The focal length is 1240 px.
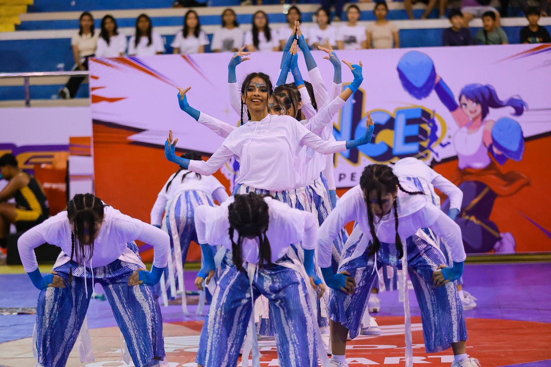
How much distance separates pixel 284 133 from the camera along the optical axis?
6.97 meters

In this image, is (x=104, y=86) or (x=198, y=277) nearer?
(x=198, y=277)

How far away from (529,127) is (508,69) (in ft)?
2.30

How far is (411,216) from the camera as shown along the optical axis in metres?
6.25

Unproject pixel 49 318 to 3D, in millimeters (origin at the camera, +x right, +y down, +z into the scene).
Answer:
(-1161, 693, 6363)

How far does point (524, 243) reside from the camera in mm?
13953

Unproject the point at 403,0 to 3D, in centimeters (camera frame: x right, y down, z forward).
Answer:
(188, -268, 1814)

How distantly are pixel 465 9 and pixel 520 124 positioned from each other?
3.43 meters

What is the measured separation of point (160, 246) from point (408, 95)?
7.84 metres

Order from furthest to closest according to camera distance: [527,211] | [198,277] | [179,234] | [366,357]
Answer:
[527,211]
[179,234]
[366,357]
[198,277]

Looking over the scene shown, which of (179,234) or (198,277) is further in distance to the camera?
(179,234)

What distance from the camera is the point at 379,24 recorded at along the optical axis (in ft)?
52.3

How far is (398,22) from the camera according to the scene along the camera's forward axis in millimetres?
16406

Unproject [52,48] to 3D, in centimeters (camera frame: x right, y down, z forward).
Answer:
(-318, -193, 1766)

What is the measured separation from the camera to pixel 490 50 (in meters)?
13.9

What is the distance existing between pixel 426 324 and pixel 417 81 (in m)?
7.74

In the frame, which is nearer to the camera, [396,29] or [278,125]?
[278,125]

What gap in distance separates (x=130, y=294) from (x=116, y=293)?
0.27ft

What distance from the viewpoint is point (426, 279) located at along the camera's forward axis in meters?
6.43

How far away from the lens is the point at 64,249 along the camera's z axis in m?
6.69

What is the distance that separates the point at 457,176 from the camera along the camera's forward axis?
45.9 feet

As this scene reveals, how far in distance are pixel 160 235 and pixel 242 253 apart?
1.04 meters

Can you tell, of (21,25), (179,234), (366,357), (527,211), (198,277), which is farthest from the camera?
(21,25)
